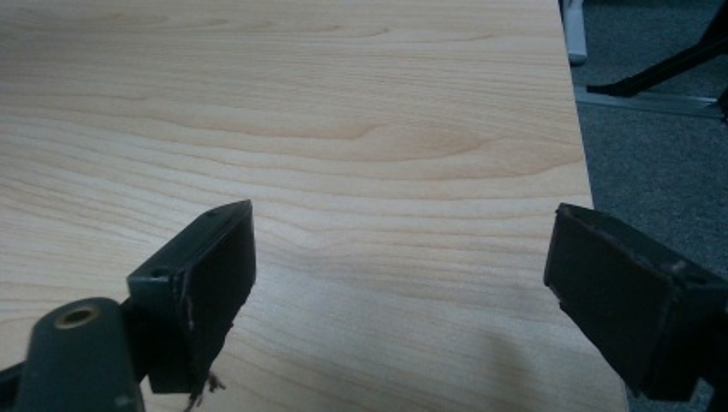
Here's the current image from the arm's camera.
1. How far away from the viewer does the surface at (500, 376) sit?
10.8 cm.
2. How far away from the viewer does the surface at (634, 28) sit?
137.5 cm.
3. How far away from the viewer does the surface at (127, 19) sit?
27.8 cm.
